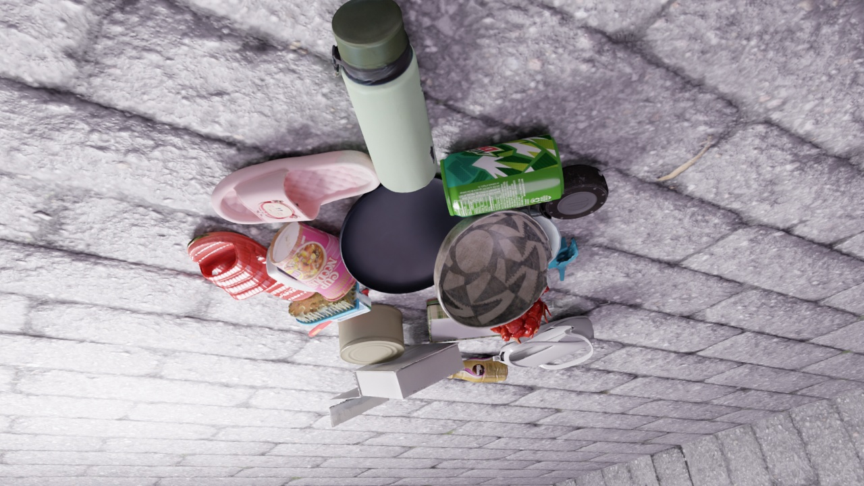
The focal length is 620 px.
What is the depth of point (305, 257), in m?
0.855
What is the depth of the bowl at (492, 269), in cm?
86.9
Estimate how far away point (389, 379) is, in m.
1.271
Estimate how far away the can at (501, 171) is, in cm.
78.3
